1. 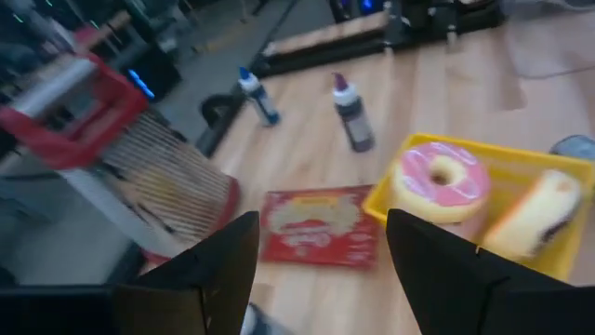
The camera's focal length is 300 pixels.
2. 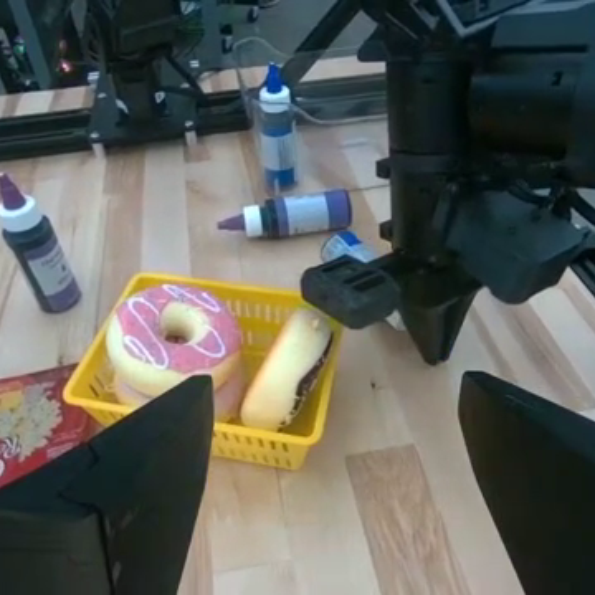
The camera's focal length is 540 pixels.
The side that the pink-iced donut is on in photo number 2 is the left.
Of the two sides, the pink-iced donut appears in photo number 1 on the right.
